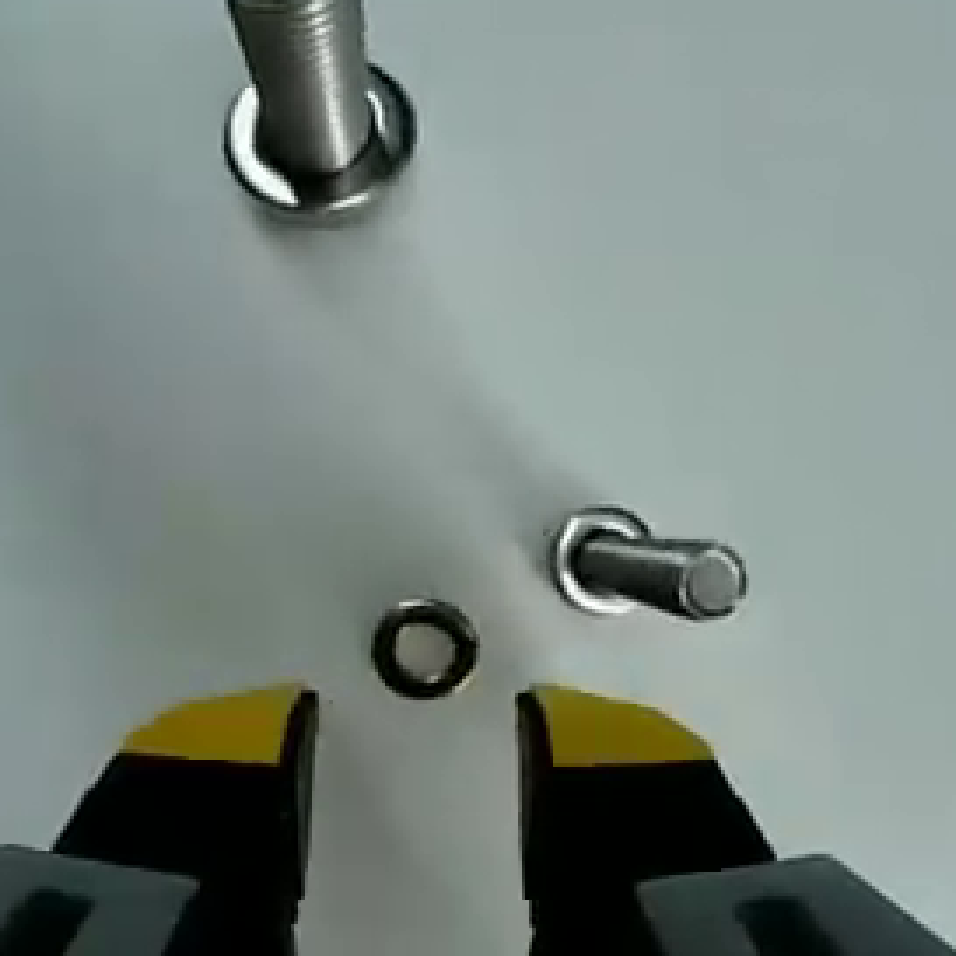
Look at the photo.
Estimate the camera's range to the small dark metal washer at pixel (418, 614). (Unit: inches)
Depth: 5.2 inches.
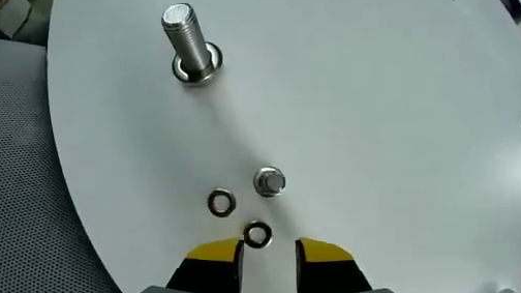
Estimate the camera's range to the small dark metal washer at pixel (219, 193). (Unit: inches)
Depth: 5.6 inches.
